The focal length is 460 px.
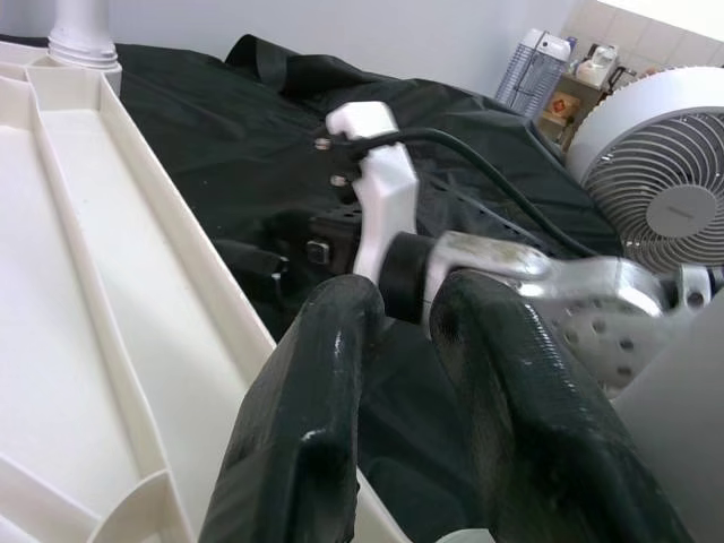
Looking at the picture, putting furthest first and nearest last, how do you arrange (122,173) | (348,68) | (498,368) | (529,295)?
(348,68), (122,173), (529,295), (498,368)

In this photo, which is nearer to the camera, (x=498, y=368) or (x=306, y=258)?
(x=498, y=368)

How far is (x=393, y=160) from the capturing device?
9.28 inches

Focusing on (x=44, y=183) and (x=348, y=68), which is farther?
(x=348, y=68)

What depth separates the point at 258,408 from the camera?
63 millimetres

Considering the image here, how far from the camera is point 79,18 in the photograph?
13.58 inches

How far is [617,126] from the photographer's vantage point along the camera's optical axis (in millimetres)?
650

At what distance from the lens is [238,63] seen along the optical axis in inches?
25.90

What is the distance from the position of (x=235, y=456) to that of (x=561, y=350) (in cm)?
4.8

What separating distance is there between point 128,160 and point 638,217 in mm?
689

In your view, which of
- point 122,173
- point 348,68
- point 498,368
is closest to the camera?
point 498,368

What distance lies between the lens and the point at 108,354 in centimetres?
17.1

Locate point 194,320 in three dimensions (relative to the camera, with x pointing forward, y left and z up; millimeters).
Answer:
(206, 77, -22)

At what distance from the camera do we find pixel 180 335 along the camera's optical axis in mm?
193

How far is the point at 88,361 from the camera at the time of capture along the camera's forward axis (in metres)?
0.172

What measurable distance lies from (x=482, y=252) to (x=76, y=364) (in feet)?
0.611

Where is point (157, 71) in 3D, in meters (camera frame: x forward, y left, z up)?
(0.562, 0.256, 0.245)

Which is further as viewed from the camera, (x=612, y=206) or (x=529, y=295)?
(x=612, y=206)

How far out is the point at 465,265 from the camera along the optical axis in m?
0.235

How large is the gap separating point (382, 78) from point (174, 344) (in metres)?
0.591

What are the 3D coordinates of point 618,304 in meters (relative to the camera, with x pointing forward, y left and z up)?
(0.210, -0.116, -0.015)

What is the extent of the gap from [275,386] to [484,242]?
197 millimetres

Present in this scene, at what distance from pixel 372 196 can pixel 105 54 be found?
0.924 ft
